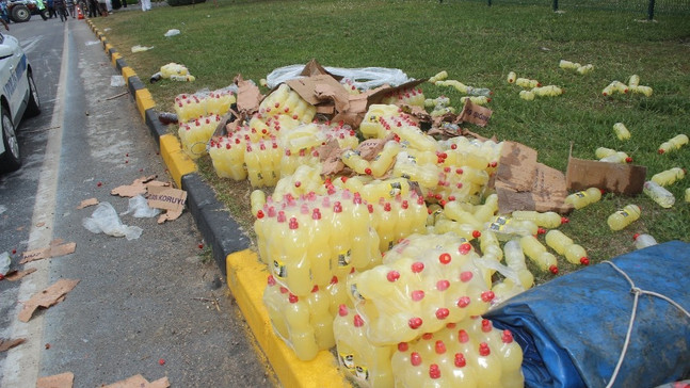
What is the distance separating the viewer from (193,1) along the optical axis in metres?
24.6

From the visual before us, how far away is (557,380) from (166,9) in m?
25.8

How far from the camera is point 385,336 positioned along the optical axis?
2205mm

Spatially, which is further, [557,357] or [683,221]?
[683,221]

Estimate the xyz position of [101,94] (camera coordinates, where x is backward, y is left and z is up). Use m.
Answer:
(-9.85, 4.55, 1.87)

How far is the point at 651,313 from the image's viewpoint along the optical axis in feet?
7.61

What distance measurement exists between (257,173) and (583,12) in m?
11.1

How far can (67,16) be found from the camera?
31.1m

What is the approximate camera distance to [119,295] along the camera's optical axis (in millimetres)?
3785

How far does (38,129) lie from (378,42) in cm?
635

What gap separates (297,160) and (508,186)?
69.8 inches

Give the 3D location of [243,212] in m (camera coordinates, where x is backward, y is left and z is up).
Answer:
(-4.41, 0.85, -0.16)

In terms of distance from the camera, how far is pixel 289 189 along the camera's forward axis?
4.01 m

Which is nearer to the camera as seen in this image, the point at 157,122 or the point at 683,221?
the point at 683,221

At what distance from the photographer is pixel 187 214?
16.2 feet

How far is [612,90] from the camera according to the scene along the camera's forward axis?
6297mm

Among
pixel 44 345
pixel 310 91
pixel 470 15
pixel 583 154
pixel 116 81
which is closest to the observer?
pixel 44 345

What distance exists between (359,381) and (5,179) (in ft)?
17.7

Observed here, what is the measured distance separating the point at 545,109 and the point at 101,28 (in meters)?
19.0

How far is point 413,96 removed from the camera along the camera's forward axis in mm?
5930

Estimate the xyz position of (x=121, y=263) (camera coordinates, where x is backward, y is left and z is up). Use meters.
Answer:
(-4.18, 1.78, -0.55)

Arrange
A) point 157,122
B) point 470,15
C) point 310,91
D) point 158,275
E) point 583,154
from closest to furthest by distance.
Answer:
point 158,275
point 583,154
point 310,91
point 157,122
point 470,15

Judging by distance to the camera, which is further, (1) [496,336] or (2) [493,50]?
(2) [493,50]
